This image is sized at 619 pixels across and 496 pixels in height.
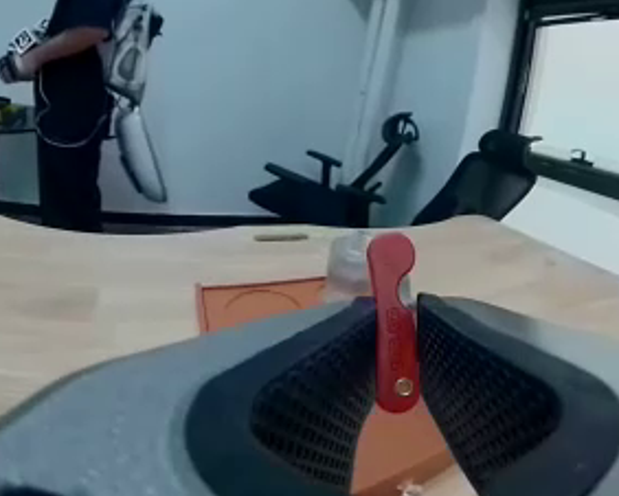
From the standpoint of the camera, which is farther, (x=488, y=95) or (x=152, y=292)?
(x=488, y=95)

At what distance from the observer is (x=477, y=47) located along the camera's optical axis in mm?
1217

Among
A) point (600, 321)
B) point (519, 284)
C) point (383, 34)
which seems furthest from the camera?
point (383, 34)

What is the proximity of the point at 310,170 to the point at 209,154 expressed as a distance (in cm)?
68.9

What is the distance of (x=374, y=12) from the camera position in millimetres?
1644

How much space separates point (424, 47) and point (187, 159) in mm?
1594

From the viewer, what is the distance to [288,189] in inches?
66.19

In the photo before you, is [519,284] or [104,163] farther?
[104,163]

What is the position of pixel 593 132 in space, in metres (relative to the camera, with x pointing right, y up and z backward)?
(1.218, 0.419, -1.046)

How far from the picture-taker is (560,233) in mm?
1274

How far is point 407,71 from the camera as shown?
5.640 feet

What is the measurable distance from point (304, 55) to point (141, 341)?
202.5 cm

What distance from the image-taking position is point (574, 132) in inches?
44.57

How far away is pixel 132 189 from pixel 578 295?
220.7cm

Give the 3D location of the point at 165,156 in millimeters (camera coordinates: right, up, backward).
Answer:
(-893, 509, -1969)

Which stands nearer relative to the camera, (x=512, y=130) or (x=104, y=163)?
(x=512, y=130)

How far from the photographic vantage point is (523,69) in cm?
124.4

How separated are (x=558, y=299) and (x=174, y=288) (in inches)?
26.43

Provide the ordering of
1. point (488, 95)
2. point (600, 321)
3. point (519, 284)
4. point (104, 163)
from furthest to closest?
point (104, 163)
point (488, 95)
point (519, 284)
point (600, 321)

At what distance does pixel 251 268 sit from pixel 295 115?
5.735 feet

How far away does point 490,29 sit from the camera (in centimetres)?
116.1

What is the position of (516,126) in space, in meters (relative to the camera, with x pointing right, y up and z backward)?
(1.035, 0.562, -1.370)

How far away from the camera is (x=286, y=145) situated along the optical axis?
2.170 meters
